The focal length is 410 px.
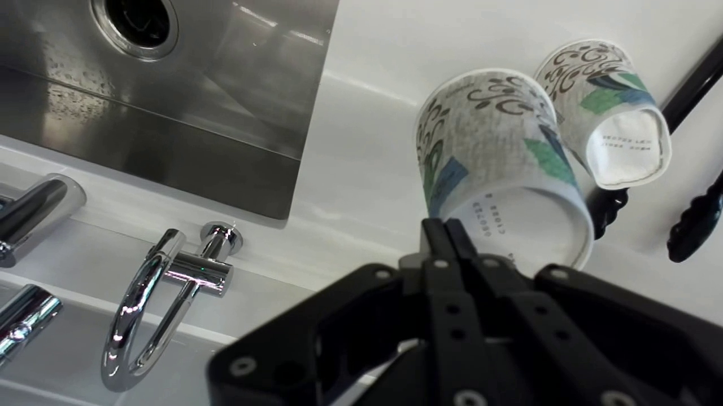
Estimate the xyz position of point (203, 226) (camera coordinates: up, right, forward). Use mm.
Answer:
(-28, -208, 537)

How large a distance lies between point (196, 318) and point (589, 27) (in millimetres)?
512

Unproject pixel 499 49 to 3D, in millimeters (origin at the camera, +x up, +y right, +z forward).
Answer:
(136, 117, 361)

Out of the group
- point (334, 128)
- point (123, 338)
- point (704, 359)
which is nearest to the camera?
point (704, 359)

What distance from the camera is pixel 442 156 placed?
201mm

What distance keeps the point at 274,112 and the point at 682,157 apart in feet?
1.641

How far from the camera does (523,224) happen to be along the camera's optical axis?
18.2 cm

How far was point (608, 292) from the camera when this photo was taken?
112 millimetres

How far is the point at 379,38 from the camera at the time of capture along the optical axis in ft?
1.210

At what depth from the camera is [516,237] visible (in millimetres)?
186

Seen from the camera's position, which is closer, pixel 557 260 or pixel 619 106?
pixel 557 260

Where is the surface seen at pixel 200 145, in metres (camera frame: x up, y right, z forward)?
(0.090, -0.248, 0.628)

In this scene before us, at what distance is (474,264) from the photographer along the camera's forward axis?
5.04 inches

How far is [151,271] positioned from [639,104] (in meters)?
0.366

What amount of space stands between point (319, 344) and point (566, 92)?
0.304m

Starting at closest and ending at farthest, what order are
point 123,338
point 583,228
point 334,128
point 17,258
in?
point 583,228
point 123,338
point 334,128
point 17,258

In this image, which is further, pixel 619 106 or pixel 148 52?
pixel 148 52

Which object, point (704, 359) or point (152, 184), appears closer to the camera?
point (704, 359)

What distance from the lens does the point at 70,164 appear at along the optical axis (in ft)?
1.687

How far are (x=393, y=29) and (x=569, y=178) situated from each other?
0.244 metres

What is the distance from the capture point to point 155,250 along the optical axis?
0.332 metres

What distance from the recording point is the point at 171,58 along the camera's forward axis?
1.956ft

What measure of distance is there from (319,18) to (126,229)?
38.1 cm
